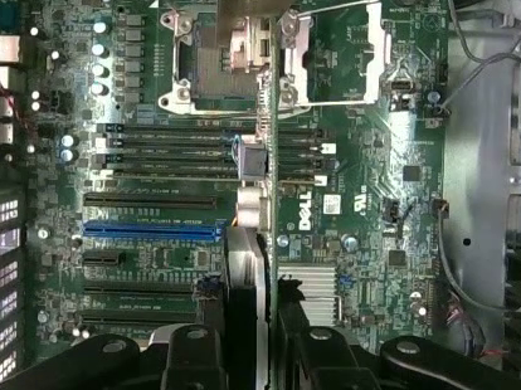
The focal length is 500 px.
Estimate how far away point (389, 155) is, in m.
0.335
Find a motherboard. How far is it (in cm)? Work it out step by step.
Pixel: (139, 103)
Endpoints: (22, 145), (443, 135)
Apparent size = √((443 - 22)² + (145 - 135)²) = 421 px
Real size ≈ 28.8 cm
Depth = focal length · real size / apparent size = 500 · 28.8 / 421 = 34.2 cm
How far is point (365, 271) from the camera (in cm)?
33.8
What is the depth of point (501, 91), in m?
0.347
